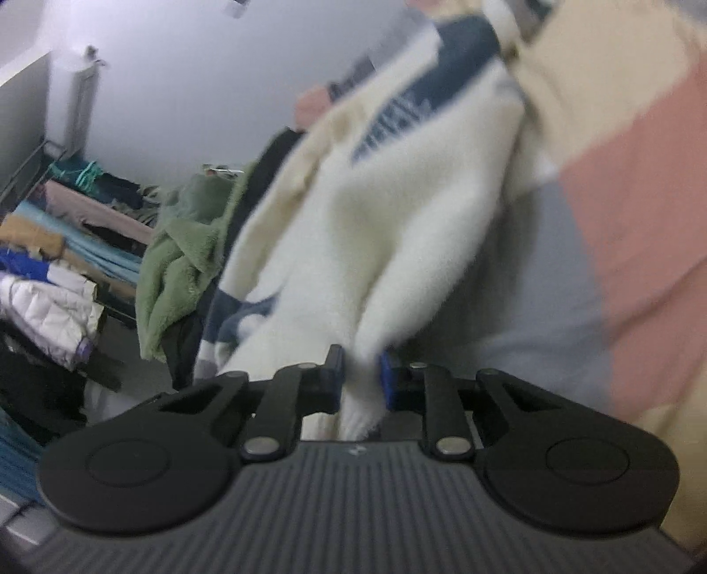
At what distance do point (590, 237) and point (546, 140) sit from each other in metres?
0.09

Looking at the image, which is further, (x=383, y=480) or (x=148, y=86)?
(x=148, y=86)

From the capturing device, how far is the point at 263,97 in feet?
5.10

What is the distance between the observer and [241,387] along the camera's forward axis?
81 millimetres

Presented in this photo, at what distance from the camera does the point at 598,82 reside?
0.559 feet

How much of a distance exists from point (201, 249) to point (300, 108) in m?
0.41

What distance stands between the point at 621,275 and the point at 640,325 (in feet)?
0.10

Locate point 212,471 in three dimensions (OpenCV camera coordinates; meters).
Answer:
(-0.026, 0.035, 0.046)

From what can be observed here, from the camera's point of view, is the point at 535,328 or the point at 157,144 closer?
the point at 535,328

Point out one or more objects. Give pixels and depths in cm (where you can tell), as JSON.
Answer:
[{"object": "colour-block bed cover", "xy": [627, 212], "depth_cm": 13.4}, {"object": "clothes rack", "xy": [58, 247]}, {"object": "fleece", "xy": [389, 230]}, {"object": "wall", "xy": [185, 79], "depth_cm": 140.5}]

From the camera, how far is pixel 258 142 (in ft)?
5.83

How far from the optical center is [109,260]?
135.0 cm

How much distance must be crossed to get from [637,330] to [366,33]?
1667 mm

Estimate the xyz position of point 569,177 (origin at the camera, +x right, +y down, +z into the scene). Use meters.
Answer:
(0.134, -0.061, 0.175)

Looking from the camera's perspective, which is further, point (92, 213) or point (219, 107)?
point (219, 107)

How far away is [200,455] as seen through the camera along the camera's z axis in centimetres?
5.0

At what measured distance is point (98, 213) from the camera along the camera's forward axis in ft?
4.33

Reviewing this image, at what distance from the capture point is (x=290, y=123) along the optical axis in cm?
168.5
